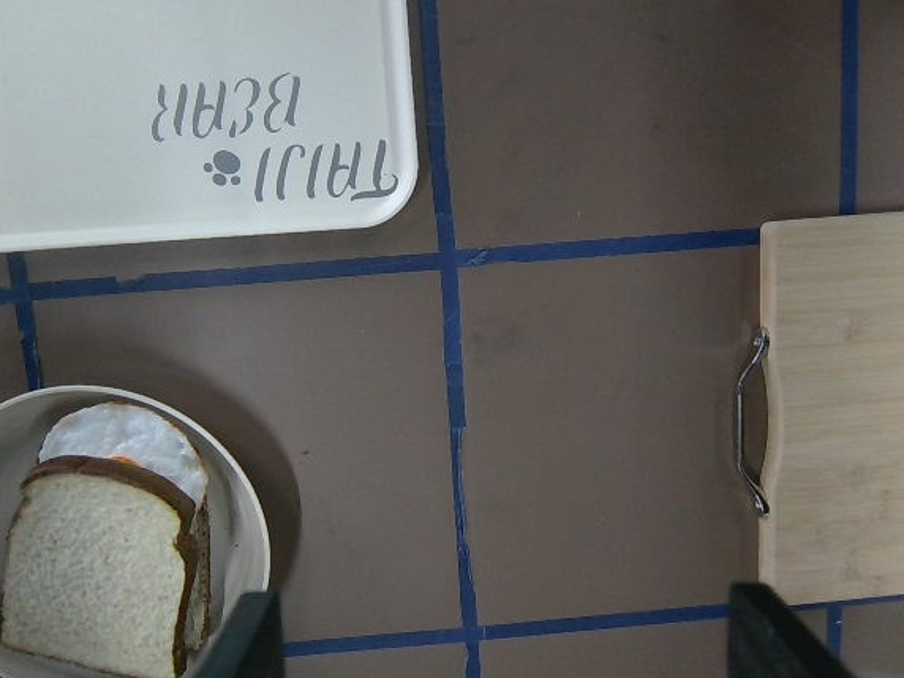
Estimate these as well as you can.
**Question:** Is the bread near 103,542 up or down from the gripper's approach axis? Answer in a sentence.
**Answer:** For pointing at the bread near 103,542, the required vertical shift in the gripper's own frame is down.

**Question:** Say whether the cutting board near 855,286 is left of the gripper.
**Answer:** No

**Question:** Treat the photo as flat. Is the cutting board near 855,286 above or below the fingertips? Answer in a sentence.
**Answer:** In the photo, the cutting board near 855,286 is above the fingertips.

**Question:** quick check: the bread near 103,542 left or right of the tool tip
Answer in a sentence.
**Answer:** The side of the gripper that the bread near 103,542 is on is the left.

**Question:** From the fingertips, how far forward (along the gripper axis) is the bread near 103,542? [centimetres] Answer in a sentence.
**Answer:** Along the gripper's pointing direction, the bread near 103,542 lies ahead of the fingertips by 23.4 cm.

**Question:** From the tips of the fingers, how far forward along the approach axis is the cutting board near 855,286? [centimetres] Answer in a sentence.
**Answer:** For the fingertips to be even with the cutting board near 855,286, the arm must advance 27.4 cm.

